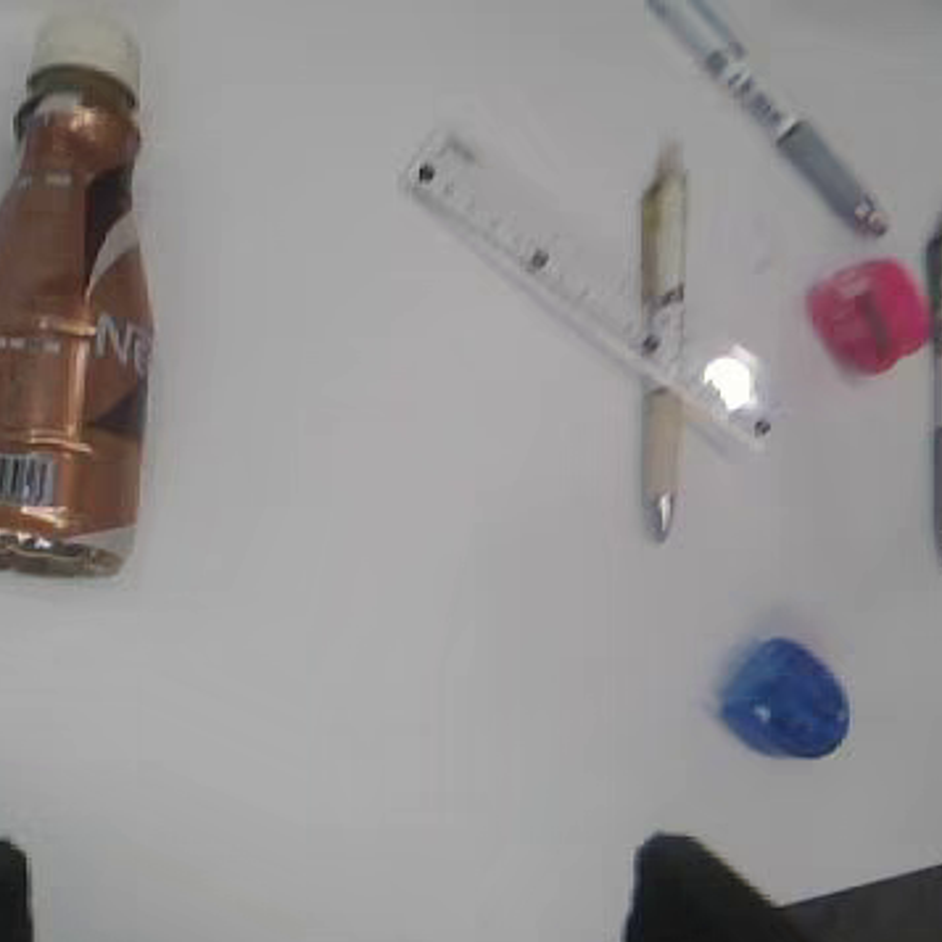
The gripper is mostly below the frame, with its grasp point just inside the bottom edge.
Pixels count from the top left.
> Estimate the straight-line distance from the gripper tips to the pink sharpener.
42.5 centimetres
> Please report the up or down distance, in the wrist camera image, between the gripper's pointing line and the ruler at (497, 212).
up: 3.3 centimetres
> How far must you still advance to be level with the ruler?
37.6 centimetres
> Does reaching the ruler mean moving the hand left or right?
right
